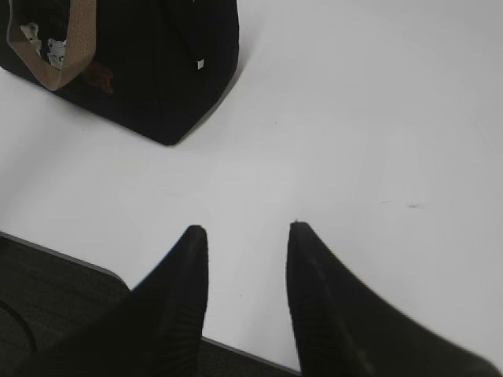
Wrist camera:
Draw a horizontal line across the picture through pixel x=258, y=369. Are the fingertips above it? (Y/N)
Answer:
Y
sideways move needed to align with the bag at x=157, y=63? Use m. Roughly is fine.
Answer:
left 0.08
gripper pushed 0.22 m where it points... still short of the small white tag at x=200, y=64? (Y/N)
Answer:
Y
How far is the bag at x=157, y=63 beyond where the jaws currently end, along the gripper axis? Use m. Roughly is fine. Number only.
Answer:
0.28
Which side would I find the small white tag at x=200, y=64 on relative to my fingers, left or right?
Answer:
left
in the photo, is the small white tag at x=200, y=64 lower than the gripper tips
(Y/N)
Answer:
N
